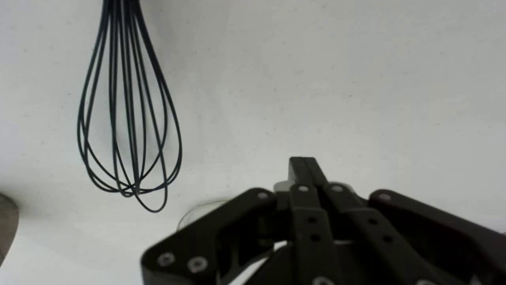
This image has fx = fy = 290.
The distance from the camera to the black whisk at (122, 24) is 14.6 cm.
